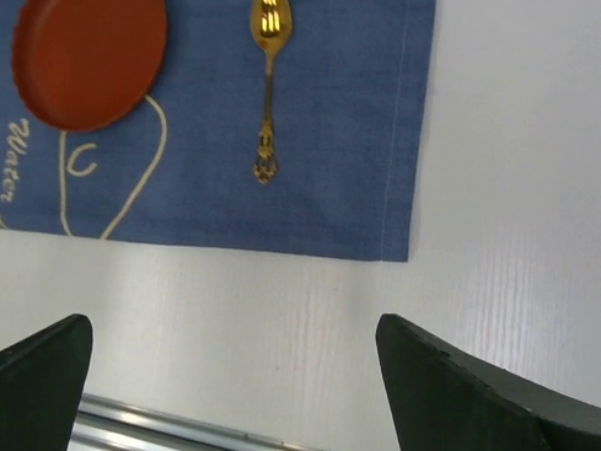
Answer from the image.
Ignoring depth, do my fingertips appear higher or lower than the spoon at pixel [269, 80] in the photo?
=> lower
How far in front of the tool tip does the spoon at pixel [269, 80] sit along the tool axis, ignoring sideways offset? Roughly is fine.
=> about 30 cm
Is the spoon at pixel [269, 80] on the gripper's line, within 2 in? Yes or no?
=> no
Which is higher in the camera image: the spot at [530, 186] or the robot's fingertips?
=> the spot at [530, 186]
